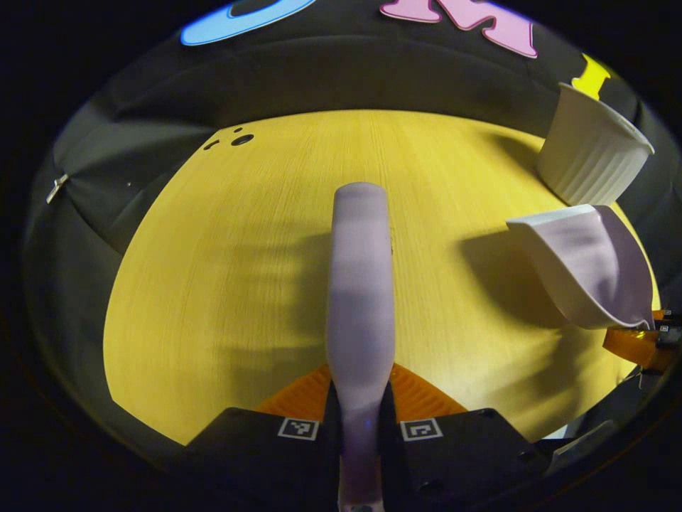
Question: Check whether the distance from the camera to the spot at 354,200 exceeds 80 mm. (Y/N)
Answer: Y

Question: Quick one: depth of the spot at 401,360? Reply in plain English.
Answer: The spot at 401,360 appears at a camera distance of 166 mm.

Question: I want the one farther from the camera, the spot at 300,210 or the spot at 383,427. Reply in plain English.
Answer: Of the spot at 300,210 and the spot at 383,427, the more distant from the viewpoint is the spot at 300,210.

